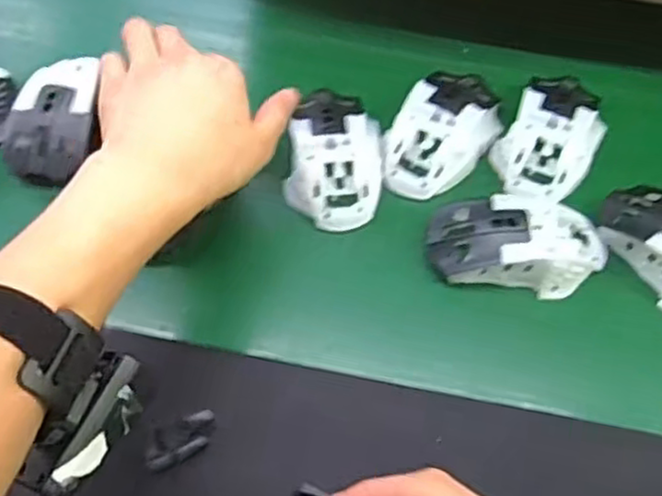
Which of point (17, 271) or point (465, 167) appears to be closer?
point (17, 271)

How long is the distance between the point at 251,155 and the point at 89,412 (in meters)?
0.163

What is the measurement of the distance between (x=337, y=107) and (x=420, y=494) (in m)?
0.296

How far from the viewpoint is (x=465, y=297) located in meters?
0.452

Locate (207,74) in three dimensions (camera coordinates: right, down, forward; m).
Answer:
(-0.069, -0.099, 0.404)

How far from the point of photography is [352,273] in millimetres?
467

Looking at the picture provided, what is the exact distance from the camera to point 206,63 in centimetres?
40.9

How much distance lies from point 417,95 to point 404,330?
0.171 metres

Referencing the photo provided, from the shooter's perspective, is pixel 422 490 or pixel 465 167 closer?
pixel 422 490

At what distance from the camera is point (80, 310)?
0.988 feet

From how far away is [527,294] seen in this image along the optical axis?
454mm

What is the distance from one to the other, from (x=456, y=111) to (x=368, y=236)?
10.9 cm

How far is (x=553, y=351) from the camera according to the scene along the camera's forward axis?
439 millimetres

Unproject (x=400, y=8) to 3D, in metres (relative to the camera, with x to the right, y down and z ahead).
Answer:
(0.074, -0.245, 0.715)

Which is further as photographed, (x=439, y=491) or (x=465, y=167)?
(x=465, y=167)

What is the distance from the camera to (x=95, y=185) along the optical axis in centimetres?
33.9

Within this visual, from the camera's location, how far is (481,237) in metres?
0.439

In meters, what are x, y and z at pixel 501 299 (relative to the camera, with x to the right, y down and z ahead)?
(0.112, 0.034, 0.452)

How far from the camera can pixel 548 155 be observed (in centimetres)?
48.5

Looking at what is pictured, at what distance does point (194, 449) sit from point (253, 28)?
0.458 metres

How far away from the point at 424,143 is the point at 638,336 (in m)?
0.192
